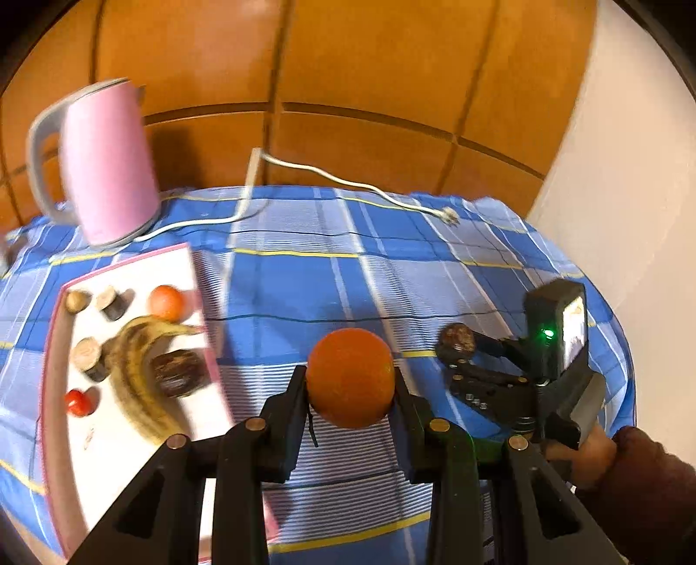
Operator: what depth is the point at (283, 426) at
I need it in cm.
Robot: ~7.5 cm
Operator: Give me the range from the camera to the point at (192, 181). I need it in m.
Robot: ~0.426 m
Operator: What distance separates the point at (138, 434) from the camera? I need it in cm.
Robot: ~14.6 cm
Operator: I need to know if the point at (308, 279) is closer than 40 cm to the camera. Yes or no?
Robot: yes
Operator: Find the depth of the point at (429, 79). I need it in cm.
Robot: ~36.7 cm
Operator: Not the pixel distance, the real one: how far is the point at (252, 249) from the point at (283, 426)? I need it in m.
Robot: ~0.288 m
